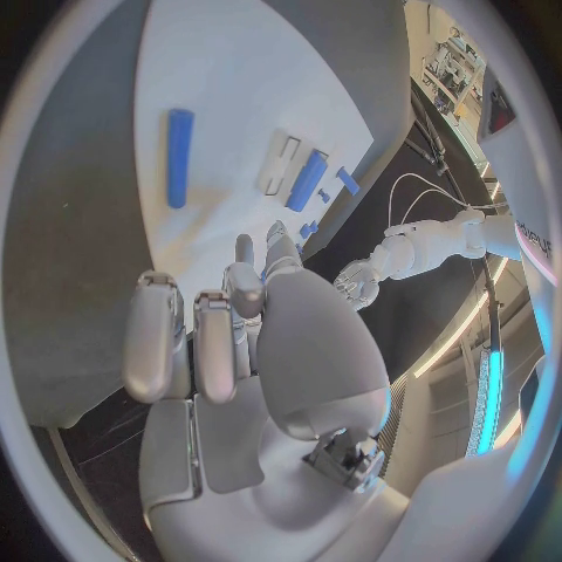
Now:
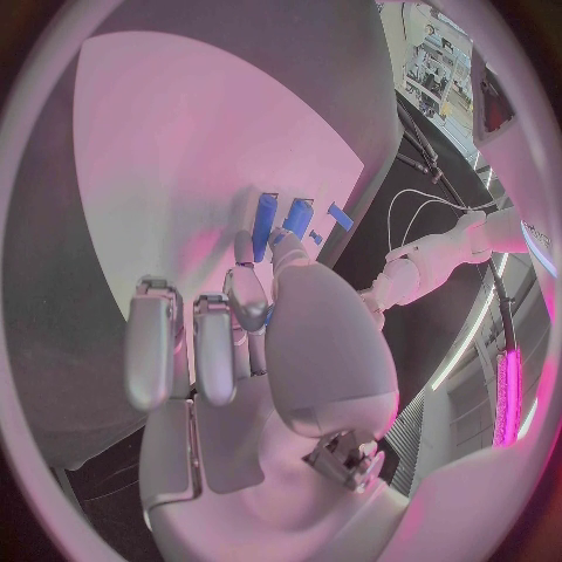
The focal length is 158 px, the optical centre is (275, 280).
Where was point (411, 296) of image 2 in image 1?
[405, 272]
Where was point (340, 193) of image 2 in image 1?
[349, 160]
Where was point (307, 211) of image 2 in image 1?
[322, 164]
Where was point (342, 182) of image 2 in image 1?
[352, 149]
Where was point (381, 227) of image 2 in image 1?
[382, 205]
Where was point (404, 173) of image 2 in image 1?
[411, 159]
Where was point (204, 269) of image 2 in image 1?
[228, 198]
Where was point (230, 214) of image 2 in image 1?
[258, 150]
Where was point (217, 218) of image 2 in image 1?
[248, 150]
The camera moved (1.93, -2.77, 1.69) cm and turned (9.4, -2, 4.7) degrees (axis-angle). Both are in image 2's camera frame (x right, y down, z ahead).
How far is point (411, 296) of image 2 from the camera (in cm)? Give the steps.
Match in image 1: (405, 272)
Lens distortion: too large to triangulate
Estimated depth ≈ 28.6 cm
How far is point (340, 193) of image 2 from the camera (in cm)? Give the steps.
Match in image 1: (349, 160)
Lens distortion: too large to triangulate
Estimated depth ≈ 25.6 cm
